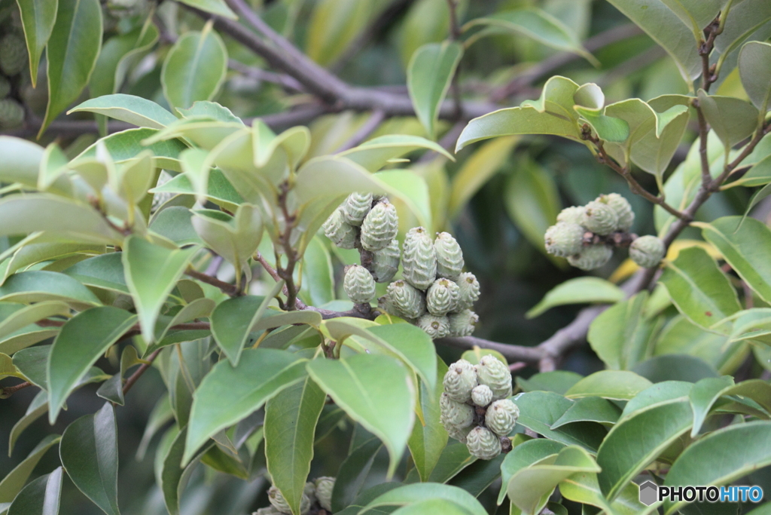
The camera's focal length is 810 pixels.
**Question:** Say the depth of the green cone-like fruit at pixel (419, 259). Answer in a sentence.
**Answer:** The distance from the camera to the green cone-like fruit at pixel (419, 259) is 32.3 cm.

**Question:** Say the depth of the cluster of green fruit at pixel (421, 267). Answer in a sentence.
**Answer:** The distance from the camera to the cluster of green fruit at pixel (421, 267) is 32.4 cm.

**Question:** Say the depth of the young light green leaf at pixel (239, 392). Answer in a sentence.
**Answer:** The distance from the camera to the young light green leaf at pixel (239, 392) is 26.3 cm.

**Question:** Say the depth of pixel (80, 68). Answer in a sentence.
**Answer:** The distance from the camera to pixel (80, 68) is 43.1 cm.

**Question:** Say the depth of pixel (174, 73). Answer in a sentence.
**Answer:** The distance from the camera to pixel (174, 73) is 48.2 cm.

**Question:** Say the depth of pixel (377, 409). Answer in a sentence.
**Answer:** The distance from the camera to pixel (377, 409) is 25.0 cm.

